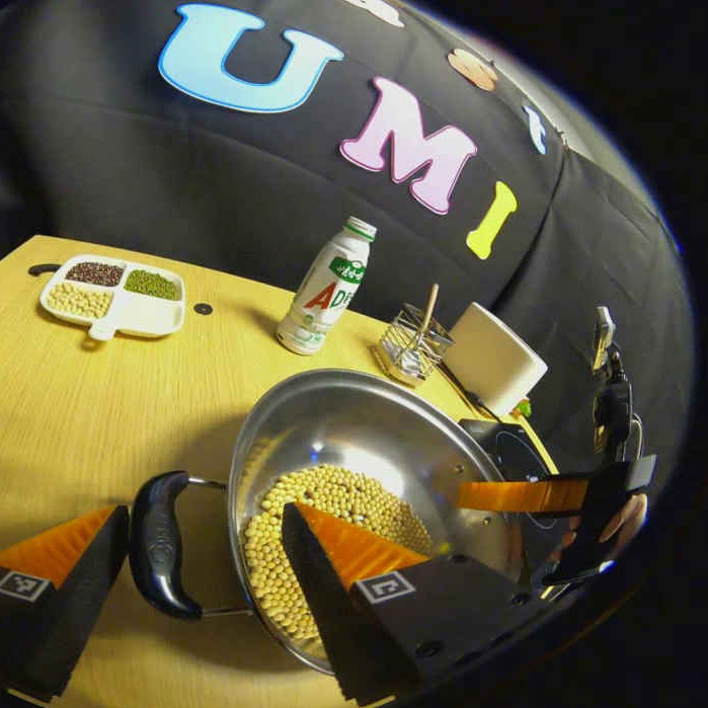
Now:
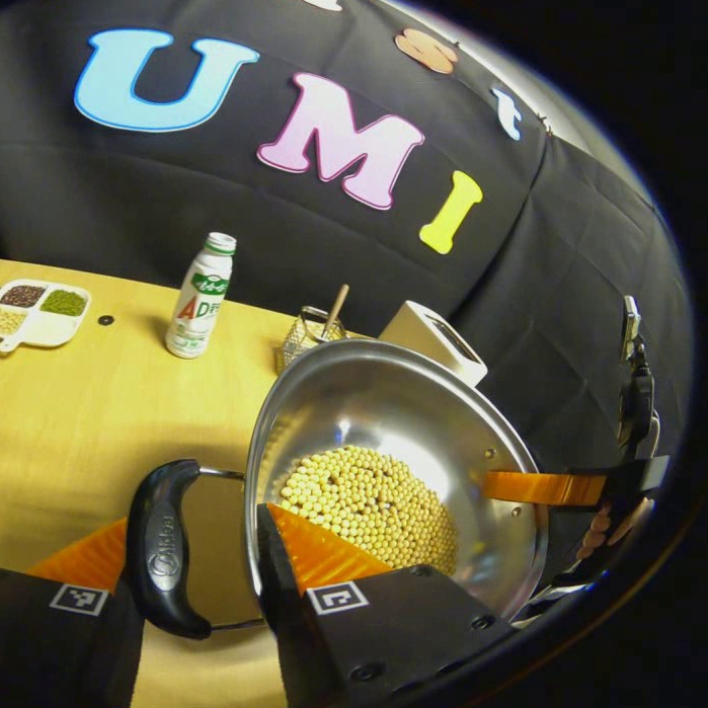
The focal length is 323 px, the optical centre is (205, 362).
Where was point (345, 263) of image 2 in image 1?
[405, 265]
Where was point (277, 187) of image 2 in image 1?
[353, 184]
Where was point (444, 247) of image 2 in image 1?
[484, 253]
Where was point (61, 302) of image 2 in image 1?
[147, 284]
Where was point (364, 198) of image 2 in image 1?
[427, 201]
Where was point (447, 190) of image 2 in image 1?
[491, 199]
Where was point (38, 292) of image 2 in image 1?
[115, 270]
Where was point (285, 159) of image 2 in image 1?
[364, 157]
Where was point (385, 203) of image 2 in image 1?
[443, 208]
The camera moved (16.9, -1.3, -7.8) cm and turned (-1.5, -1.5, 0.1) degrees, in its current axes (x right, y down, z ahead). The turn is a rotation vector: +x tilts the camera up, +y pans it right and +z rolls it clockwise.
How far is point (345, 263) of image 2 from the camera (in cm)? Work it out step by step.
Match in image 1: (405, 265)
Lens distortion: too large to triangulate
Depth by eye ≈ 71.9 cm
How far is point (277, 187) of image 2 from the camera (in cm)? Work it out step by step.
Match in image 1: (353, 184)
Lens distortion: too large to triangulate
Depth by eye ≈ 58.2 cm
